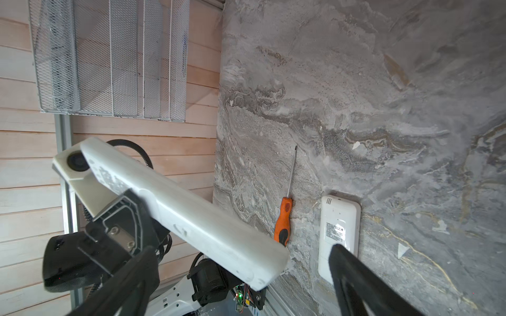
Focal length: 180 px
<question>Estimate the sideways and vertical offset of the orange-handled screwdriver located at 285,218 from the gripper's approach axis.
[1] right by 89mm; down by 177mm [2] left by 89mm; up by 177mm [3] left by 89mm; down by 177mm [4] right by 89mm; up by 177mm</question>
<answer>1</answer>
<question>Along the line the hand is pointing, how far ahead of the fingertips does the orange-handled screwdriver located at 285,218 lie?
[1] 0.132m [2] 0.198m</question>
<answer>2</answer>
